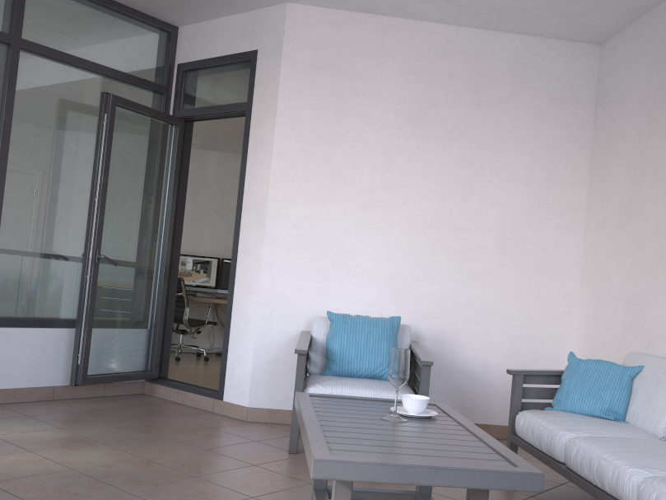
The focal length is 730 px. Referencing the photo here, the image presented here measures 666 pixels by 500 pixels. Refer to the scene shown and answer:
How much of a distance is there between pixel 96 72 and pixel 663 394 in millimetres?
4286

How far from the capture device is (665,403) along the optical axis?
3495 millimetres

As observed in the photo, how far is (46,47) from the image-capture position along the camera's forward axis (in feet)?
16.5

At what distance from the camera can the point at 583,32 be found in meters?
5.08

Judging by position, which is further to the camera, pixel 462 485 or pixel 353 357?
pixel 353 357

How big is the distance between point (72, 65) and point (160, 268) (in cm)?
158

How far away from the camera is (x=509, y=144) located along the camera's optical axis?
5.20 meters

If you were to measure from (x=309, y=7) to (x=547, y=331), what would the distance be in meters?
2.84

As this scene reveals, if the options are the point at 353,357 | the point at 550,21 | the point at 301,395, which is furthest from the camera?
the point at 550,21

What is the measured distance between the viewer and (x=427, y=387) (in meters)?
4.19

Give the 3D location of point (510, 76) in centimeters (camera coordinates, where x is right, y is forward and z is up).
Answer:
(128, 522, 125)

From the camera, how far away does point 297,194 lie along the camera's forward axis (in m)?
5.05

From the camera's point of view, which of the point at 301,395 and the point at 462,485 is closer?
the point at 462,485

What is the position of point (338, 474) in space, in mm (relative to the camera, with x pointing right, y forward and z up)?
(17, 2145, -659)

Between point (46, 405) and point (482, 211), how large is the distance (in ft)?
10.7

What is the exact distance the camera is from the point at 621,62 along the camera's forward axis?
492 cm

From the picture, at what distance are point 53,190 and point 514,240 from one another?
3.25m

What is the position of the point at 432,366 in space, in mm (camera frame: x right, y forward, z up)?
(699, 5094, -820)

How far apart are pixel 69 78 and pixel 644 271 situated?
4.04 m

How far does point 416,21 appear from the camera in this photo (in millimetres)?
5174

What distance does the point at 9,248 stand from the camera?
4.92m

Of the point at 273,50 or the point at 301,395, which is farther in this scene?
the point at 273,50

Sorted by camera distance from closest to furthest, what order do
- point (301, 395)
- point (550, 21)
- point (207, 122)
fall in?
point (301, 395)
point (550, 21)
point (207, 122)
